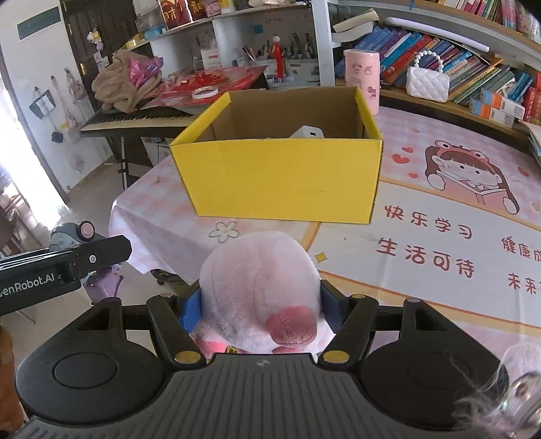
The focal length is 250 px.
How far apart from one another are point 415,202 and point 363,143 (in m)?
0.159

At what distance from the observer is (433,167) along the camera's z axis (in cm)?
36.5

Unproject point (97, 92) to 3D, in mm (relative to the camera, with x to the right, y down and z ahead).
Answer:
(-787, -635, 903)

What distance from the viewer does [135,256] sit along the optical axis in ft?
1.738

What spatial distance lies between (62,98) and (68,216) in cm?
113.7

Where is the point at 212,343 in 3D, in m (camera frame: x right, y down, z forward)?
(-0.024, 0.059, 0.113)

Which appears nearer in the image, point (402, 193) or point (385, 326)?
point (385, 326)

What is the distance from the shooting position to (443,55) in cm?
43.2

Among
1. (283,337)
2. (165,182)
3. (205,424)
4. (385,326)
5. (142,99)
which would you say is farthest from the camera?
(142,99)

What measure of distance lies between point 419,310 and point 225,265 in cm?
8.7

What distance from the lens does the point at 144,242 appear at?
1.464 feet

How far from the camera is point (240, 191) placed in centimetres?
30.5

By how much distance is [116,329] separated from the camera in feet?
0.204

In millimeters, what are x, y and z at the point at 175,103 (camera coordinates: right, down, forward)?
(-246, -350, 641)

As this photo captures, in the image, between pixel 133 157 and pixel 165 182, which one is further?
pixel 133 157

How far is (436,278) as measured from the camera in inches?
9.00

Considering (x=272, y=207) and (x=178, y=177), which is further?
(x=178, y=177)

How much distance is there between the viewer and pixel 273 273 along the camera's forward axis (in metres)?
0.112

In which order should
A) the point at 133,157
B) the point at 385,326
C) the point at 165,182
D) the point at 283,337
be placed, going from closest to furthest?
the point at 385,326 < the point at 283,337 < the point at 165,182 < the point at 133,157

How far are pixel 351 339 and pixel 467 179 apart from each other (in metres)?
0.448

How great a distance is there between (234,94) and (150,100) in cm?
59.1

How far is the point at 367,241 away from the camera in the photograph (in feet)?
0.925

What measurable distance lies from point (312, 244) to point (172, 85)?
0.831 m
